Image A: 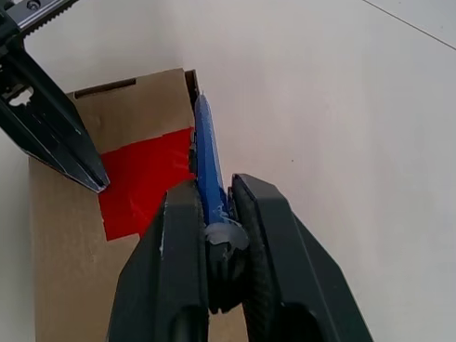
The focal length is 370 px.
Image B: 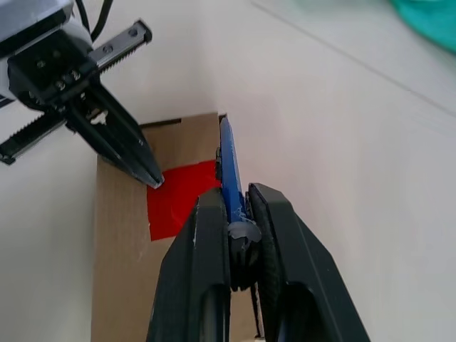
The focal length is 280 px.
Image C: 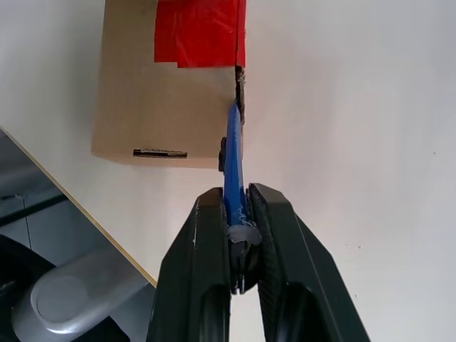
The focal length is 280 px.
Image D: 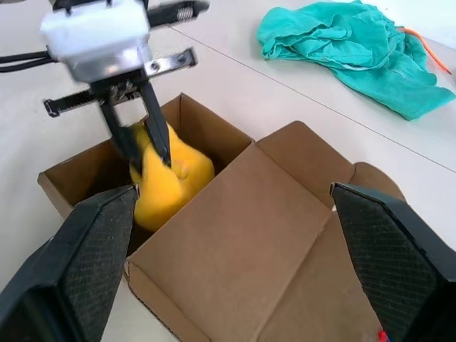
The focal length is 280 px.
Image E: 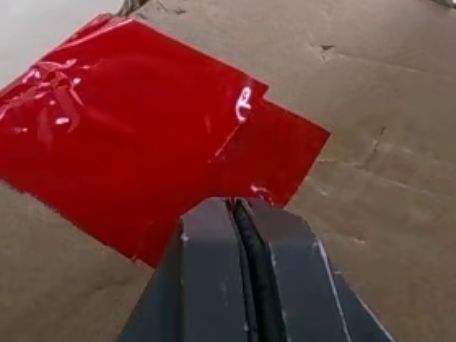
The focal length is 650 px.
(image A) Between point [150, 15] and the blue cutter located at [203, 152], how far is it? Just about 0.232 meters.
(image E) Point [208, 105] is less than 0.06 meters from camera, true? no
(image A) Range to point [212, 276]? That's 0.071 meters.
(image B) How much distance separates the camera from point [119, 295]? The depth is 0.157 meters.
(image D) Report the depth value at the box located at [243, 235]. The depth is 0.191 meters.
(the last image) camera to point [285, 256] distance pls Point [285, 256] sits about 0.078 meters away.
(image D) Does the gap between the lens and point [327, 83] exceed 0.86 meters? no
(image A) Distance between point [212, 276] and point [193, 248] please Around 0.009 meters, point to point.
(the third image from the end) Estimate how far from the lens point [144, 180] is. About 0.239 meters.
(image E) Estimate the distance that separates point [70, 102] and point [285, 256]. Straight line: 0.060 meters.
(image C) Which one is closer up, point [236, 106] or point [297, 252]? Pretty sure it's point [297, 252].
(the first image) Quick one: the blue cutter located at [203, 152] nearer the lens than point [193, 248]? no
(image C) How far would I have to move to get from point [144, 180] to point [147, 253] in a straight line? They're about 0.062 meters apart.
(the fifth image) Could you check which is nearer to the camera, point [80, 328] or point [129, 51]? Closer: point [80, 328]
